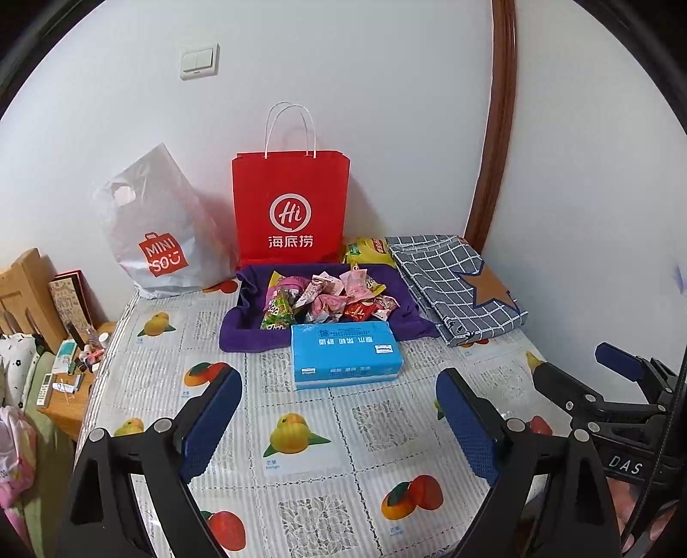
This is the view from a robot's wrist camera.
1. Which is the more distant of the fruit-printed plastic cover at x=301, y=429 and point x=221, y=313?
point x=221, y=313
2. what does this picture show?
a table with a fruit-print cover against a white wall, holding shopping bags, a pile of snack packets, a blue box and a folded checked cloth, with black gripper arms in front.
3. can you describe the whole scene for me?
a table covered with a fruit-print sheet sits in the corner of a white-walled room. a white plastic bag and a red paper bag stand at the back, with colorful snack packets on something purple, a blue box in front and a checked cloth to the right. black gripper arms with blue pads reach in from the bottom, and a small wooden surface with odds and ends is off to the left.
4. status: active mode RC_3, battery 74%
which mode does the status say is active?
RC_3
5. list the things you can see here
red paper bag, white plastic bag, snack packets, purple cloth, blue box, checked cloth with a star, light switch, gripper arms
